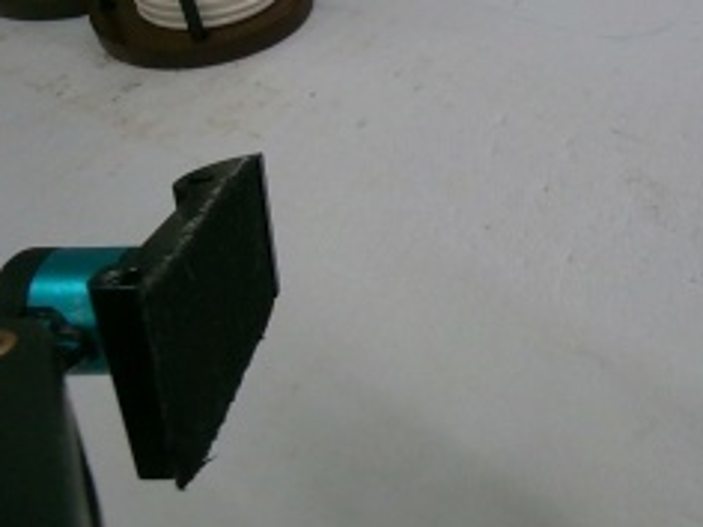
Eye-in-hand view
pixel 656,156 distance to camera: 220 millimeters
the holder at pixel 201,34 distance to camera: 294 millimeters
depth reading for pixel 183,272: 83 millimeters
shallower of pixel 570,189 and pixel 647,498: Pixel 647,498
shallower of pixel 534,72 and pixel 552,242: Pixel 552,242
